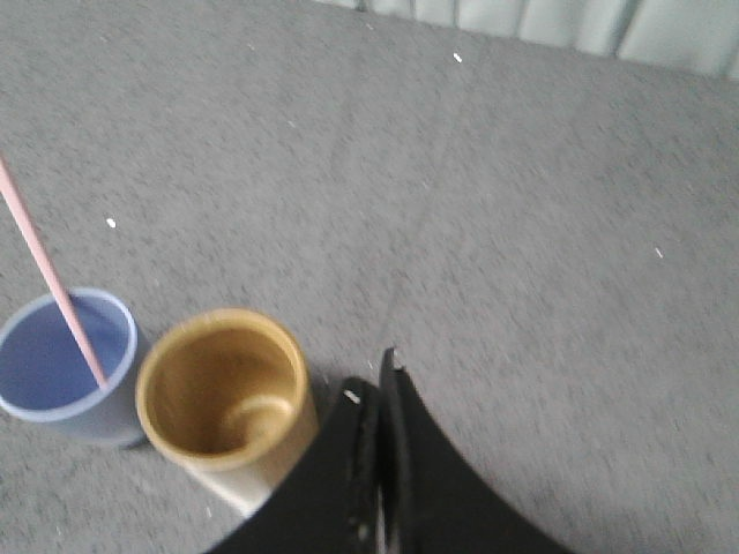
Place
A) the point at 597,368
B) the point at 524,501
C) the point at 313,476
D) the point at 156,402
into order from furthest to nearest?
1. the point at 597,368
2. the point at 524,501
3. the point at 156,402
4. the point at 313,476

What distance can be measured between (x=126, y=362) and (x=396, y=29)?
48.9 centimetres

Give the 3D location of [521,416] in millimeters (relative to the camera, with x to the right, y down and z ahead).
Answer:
(110, 108, 403)

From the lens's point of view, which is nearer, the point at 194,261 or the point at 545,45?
the point at 194,261

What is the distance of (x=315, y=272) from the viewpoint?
46.7cm

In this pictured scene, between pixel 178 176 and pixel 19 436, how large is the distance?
0.248m

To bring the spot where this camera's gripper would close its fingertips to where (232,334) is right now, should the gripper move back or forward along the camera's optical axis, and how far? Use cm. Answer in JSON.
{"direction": "forward", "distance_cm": 18.8}

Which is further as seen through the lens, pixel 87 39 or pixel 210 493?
pixel 87 39

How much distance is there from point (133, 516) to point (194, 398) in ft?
0.354

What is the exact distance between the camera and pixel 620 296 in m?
0.456

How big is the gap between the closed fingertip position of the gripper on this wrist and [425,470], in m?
0.039

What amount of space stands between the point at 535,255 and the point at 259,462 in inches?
11.90

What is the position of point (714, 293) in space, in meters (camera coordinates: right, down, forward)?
(0.277, 0.024, 0.457)

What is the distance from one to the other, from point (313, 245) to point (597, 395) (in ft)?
0.816

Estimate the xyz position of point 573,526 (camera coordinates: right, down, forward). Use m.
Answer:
(0.132, 0.167, 0.365)

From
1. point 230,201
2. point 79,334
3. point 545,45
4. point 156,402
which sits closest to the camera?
point 156,402

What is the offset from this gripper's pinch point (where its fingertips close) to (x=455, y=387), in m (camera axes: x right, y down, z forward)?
(0.062, 0.058, 0.298)

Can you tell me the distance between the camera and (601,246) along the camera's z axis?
482 mm

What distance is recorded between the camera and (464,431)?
39.7cm

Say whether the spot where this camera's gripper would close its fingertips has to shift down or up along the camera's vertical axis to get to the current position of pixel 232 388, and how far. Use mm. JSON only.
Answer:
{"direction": "down", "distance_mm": 46}

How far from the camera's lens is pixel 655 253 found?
0.478 meters

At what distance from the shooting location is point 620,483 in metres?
0.379

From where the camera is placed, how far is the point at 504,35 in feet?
2.090

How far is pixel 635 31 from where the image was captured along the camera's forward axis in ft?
1.941

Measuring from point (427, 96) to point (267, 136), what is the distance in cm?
16.9

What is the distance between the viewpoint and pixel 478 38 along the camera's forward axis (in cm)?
63.4

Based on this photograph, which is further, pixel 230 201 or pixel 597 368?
pixel 230 201
